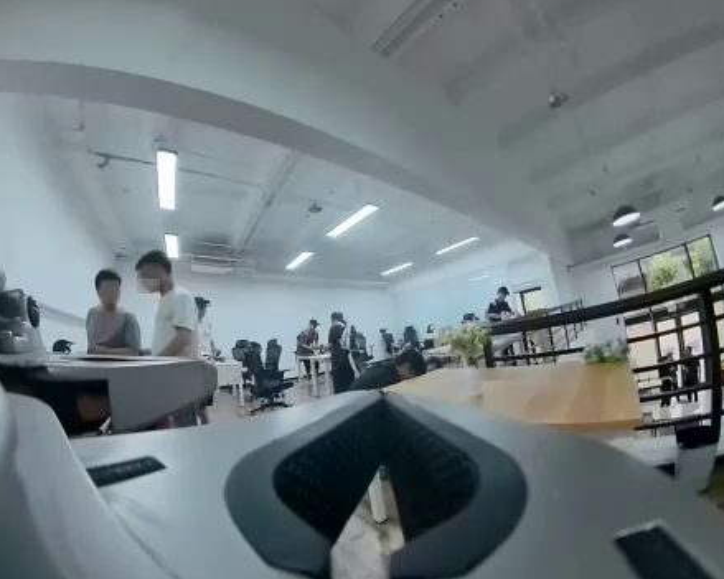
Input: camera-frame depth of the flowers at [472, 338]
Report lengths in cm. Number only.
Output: 97.0
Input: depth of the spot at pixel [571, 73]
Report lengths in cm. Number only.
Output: 158.7
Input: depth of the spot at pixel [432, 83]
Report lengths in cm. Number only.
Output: 198.0
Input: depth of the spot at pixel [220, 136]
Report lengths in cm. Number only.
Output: 227.4
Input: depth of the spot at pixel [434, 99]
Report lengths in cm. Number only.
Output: 192.2
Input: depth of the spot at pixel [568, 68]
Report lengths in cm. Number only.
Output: 154.2
